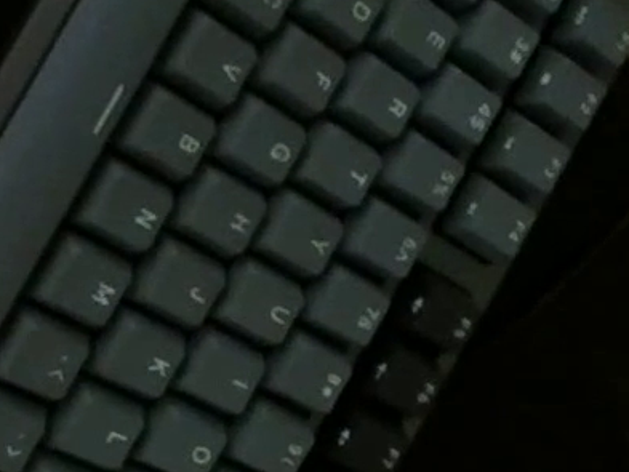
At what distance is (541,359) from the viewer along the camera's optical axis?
0.357 m

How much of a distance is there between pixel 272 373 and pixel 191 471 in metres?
0.031

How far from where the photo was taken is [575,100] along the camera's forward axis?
1.008ft

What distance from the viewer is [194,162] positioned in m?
0.284

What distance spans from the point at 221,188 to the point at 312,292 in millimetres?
35

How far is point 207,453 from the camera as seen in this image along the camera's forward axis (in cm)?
29.9

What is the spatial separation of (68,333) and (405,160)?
91mm

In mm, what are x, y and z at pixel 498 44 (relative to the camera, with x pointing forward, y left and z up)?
(298, -47, 48)

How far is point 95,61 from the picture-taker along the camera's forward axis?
0.275m

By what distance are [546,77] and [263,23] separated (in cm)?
7.5

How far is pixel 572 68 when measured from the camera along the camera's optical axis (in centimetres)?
30.7

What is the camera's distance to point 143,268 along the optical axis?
11.30 inches

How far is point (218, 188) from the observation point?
287mm

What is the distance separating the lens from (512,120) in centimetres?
30.6

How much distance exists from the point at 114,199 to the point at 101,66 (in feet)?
0.097

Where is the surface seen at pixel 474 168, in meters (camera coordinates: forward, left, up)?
(0.310, -0.042, 0.018)

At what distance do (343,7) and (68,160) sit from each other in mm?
72

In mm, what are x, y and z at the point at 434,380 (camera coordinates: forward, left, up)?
(314, -32, -39)
